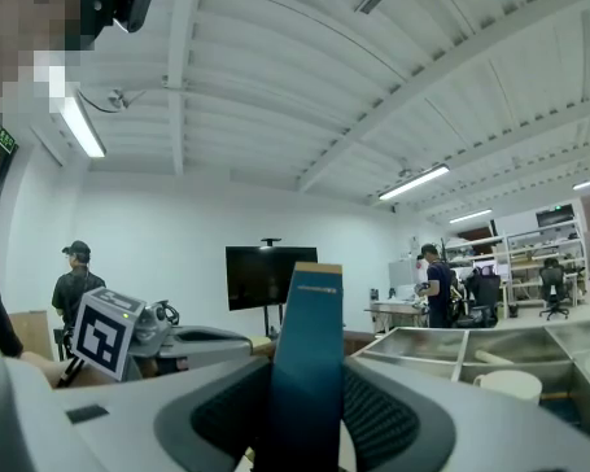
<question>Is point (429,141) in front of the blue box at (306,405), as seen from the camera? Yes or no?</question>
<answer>no</answer>
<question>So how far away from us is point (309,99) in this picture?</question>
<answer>Somewhere near 1.773 meters.</answer>
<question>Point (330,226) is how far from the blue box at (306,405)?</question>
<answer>About 3.327 meters, straight-line.</answer>
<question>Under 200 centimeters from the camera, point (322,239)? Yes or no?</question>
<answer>no</answer>
